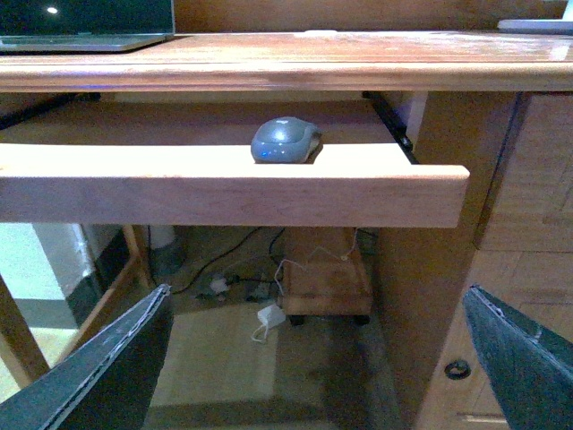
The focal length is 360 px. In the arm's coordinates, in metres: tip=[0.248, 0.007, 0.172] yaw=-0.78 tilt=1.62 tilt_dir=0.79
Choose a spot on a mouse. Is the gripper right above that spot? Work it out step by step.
Mouse: pixel (285, 139)
Going straight down, the gripper lands at: (313, 413)
Gap right in the image: about -0.010 m
Gap up in the image: about 0.225 m
Image right, in the arm's axes = (cos(yaw), sin(yaw)) = (cos(-0.78), sin(-0.78)) = (0.711, -0.703)
Image up, in the arm's axes = (-sin(yaw), cos(yaw)) = (0.703, 0.711)
Move = gap right * image right + gap up * image up = -0.010 * (0.711, -0.703) + 0.225 * (0.703, 0.711) = (0.151, 0.167) m
Target = tip + move = (0.248, 0.007) + (0.151, 0.167) = (0.399, 0.174) m
Length of the move = sqrt(0.151^2 + 0.167^2) = 0.225 m
Lined up (within 0.02 m)? 0.225 >= 0.02, so no
